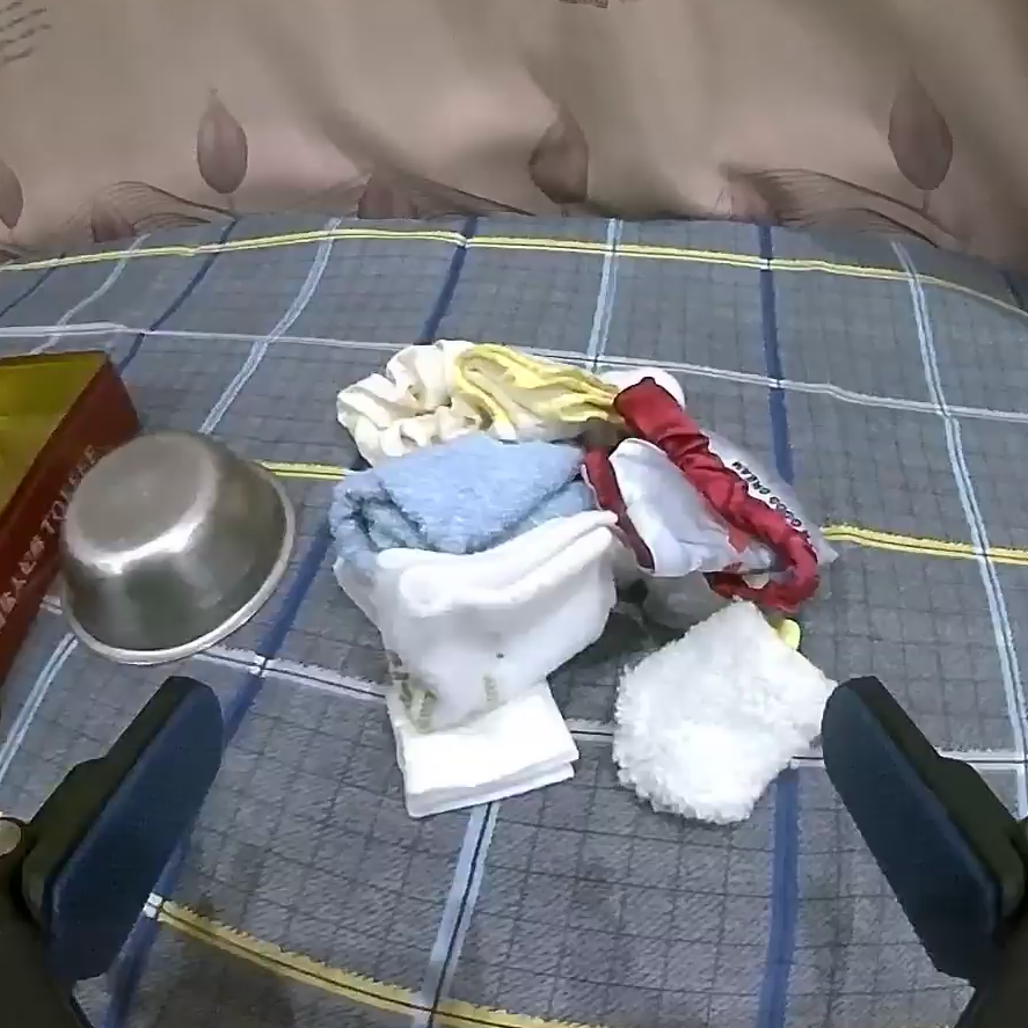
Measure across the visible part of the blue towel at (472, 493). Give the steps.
True size: about 9.9 cm
Endpoints: (332, 531), (579, 465)
Size in the image = sqrt((579 - 332)^2 + (531 - 465)^2) = 256 px
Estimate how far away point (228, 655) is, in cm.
27.3
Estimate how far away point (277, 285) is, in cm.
47.6
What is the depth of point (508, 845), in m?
0.21
